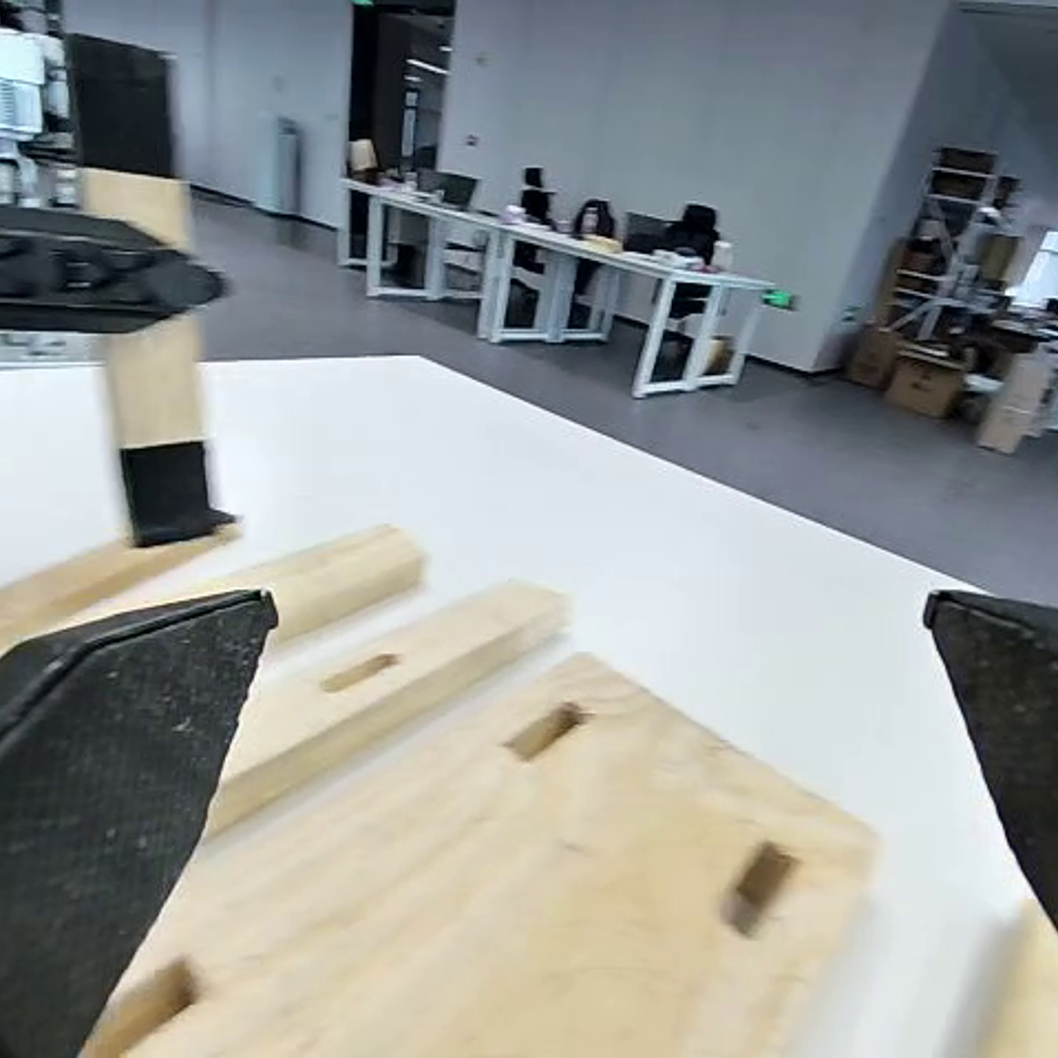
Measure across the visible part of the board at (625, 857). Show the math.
True size ≈ 20.4 cm
Endpoints: (206, 857), (875, 857)
Apparent size = 875 - 206 = 669 px
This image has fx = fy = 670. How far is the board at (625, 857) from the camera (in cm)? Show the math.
Distance from the camera = focal length * true size / apparent size = 670 * 20.4 / 669 = 20.4 cm
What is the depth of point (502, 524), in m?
0.44
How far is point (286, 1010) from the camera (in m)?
0.14
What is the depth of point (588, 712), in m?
0.25
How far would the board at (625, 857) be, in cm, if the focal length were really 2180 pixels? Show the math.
Distance from the camera = focal length * true size / apparent size = 2180 * 20.4 / 669 = 66.5 cm
